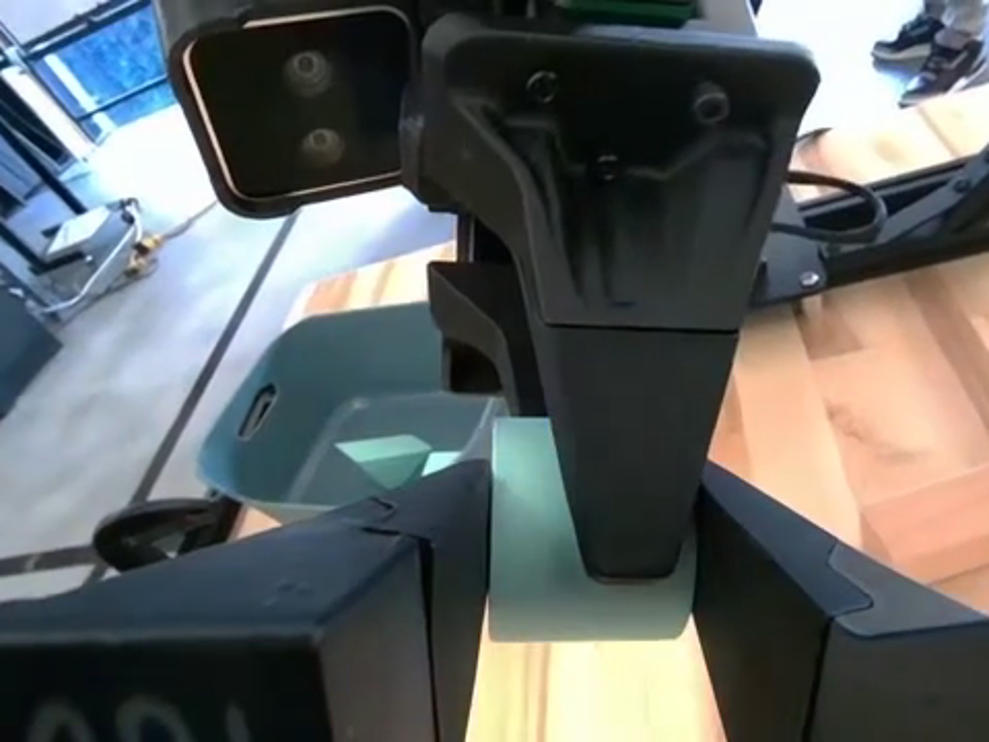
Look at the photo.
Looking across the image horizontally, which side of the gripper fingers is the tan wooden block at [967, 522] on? right
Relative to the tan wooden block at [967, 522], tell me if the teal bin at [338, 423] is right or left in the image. left
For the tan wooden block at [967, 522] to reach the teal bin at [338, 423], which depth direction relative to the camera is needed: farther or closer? farther
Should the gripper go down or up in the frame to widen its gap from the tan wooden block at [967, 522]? up
